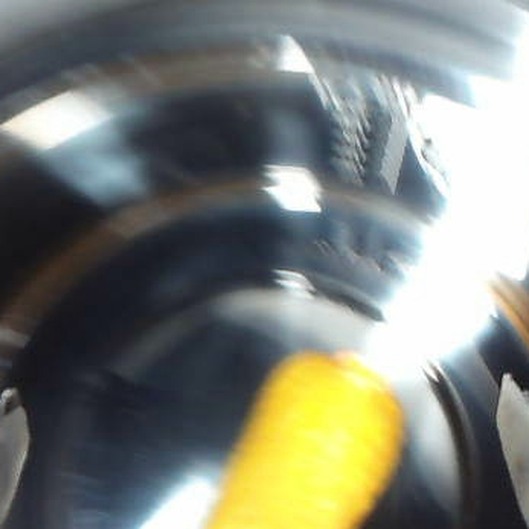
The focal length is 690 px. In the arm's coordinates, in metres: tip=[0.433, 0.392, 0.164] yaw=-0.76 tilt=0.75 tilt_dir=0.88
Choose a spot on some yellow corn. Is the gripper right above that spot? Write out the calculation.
Yellow corn: pixel (294, 511)
Going straight down, the gripper lands at: (277, 445)
Error right in the picture ≈ 0.004 m
Error up in the picture ≈ -0.016 m
Picture right, in the arm's axes = (cos(yaw), sin(yaw)) = (cos(-0.76), sin(-0.76)) = (0.725, -0.689)
Picture up, in the arm's axes = (-sin(yaw), cos(yaw)) = (0.689, 0.725)
Move = error right × picture right + error up × picture up = 0.004 × (0.725, -0.689) + (-0.016) × (0.689, 0.725) = (-0.008, -0.014) m
New position = tip + move = (0.433, 0.392) + (-0.008, -0.014) = (0.425, 0.378) m
Length of the move = √((-0.008)² + (-0.014)²) = 0.016 m
Lined up (within 0.02 m)? 0.016 < 0.02, so yes
